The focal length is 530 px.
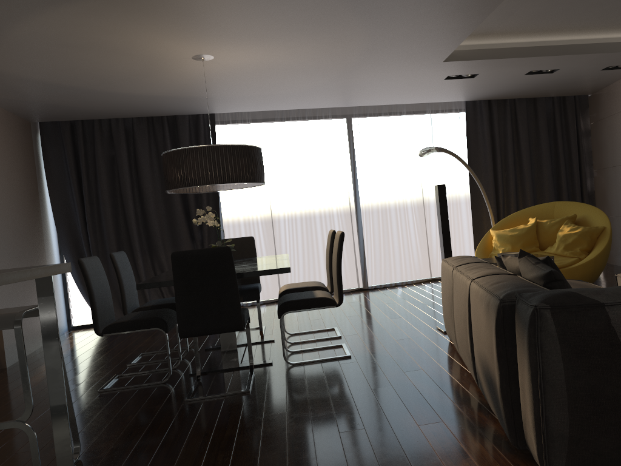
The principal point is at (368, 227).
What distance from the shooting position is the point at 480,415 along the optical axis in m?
2.72

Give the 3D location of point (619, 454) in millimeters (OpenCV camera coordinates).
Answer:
(920, 835, 1964)

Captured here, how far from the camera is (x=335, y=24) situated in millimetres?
3958

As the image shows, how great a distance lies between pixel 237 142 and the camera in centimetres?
714

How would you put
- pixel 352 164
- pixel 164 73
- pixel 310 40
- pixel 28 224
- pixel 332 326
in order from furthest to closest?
1. pixel 352 164
2. pixel 28 224
3. pixel 332 326
4. pixel 164 73
5. pixel 310 40

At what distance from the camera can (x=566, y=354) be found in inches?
77.0

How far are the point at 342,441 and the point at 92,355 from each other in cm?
354

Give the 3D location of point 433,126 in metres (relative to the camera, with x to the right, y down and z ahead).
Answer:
(0.94, -1.48, 7.83)

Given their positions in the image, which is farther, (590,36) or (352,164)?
(352,164)

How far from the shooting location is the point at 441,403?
2.95 meters

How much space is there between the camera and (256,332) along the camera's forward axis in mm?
5390

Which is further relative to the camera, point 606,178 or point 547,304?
point 606,178

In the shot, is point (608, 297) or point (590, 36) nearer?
point (608, 297)

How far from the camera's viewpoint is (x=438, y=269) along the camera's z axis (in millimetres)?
7818

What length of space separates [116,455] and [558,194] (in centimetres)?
694

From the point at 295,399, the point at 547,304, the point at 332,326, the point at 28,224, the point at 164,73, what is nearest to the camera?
the point at 547,304

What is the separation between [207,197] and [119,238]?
1.15m

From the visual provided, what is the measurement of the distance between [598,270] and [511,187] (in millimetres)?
2566

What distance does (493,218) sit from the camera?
6.93 m

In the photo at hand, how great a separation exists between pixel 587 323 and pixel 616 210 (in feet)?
20.0

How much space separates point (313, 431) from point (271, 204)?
4797 millimetres

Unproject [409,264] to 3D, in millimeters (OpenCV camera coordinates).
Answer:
(575, 536, 7706)

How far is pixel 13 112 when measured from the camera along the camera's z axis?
5.59m
